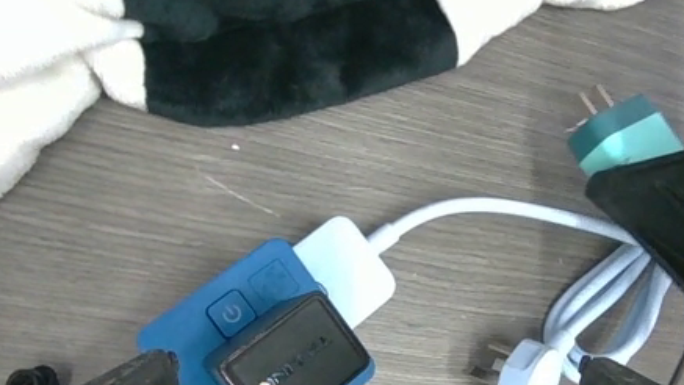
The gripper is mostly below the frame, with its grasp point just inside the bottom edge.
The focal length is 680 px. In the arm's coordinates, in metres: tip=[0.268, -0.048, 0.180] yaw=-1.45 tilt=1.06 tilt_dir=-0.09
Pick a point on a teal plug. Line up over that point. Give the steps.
Teal plug: at (625, 135)
Where the gripper would land: (337, 372)
Offset right in the picture: about 0.153 m
Offset up in the picture: about 0.109 m
Picture right, in the arm's axes = (cos(yaw), sin(yaw)) = (cos(-1.45), sin(-1.45)) = (0.121, -0.993)
Picture up, in the arm's axes = (-sin(yaw), cos(yaw)) = (0.993, 0.121)
Move = offset right * picture right + offset up * picture up = 0.153 * (0.121, -0.993) + 0.109 * (0.993, 0.121) = (0.127, -0.139) m
Target = tip + move = (0.268, -0.048) + (0.127, -0.139) = (0.395, -0.187) m
Length of the move = sqrt(0.127^2 + (-0.139)^2) = 0.188 m
Lined up before the move (within 0.02 m)? 0.188 >= 0.02, so no
